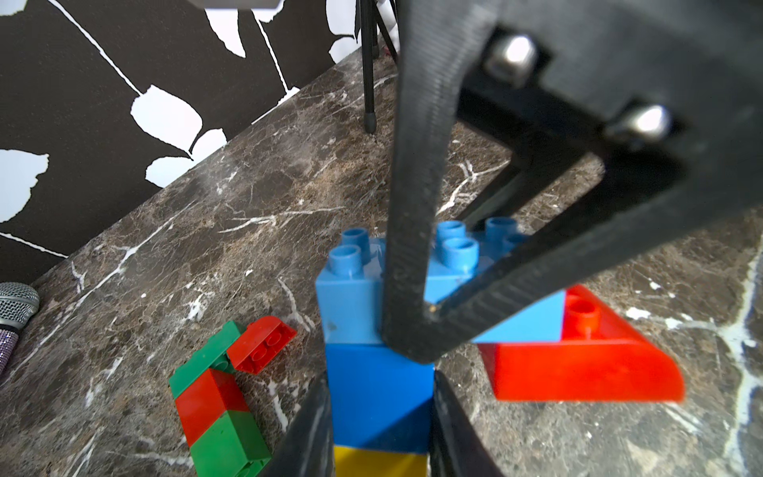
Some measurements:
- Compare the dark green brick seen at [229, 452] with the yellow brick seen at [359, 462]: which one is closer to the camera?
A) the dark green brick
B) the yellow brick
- B
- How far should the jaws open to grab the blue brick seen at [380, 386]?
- 3.0 cm
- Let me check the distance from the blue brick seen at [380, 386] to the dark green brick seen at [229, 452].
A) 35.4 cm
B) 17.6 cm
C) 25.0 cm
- B
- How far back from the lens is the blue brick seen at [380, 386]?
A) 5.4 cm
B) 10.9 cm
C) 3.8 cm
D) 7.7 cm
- D
